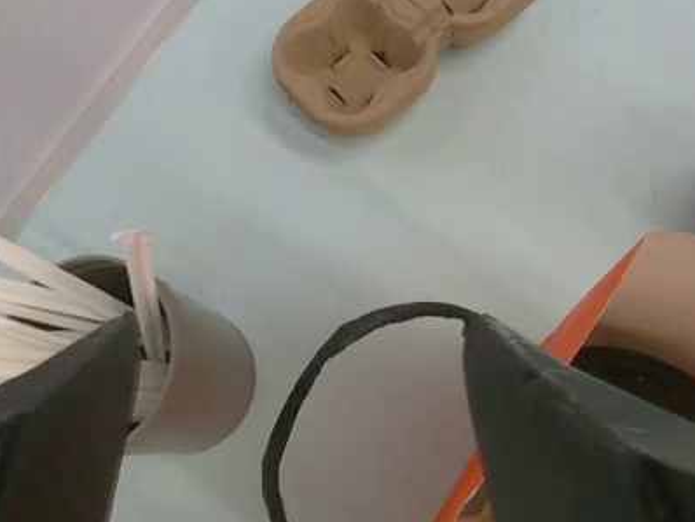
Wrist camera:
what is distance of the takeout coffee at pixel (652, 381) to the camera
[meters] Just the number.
0.371
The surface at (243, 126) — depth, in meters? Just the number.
0.548
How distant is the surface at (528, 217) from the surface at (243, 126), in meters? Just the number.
0.233
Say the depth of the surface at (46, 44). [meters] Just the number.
0.509
